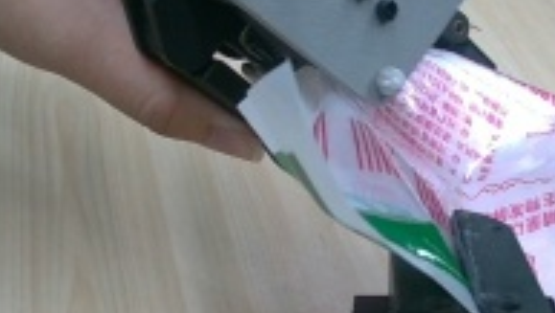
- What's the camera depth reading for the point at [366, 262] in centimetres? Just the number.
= 30.9
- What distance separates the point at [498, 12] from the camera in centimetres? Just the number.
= 53.6
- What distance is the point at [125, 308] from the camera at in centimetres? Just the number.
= 26.4
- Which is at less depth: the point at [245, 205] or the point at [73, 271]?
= point at [73, 271]
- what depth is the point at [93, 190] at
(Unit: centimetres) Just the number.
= 30.4
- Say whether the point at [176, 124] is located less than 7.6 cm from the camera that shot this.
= No.
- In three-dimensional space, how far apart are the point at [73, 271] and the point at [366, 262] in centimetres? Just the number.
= 13.3
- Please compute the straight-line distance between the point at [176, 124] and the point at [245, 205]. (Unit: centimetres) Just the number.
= 13.4
